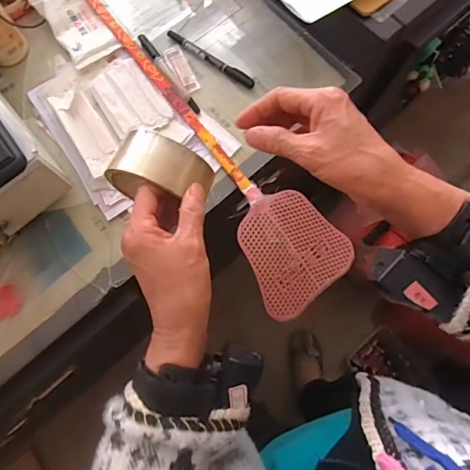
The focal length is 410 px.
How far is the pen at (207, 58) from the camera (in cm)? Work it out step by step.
Opposite edges: (167, 33), (254, 85)
True size across the view ≈ 13.4 cm
Apparent size = √((254 - 167)² + (85 - 33)²) = 101 px
Distance from the camera = focal length · true size / apparent size = 410 · 13.4 / 101 = 54.4 cm
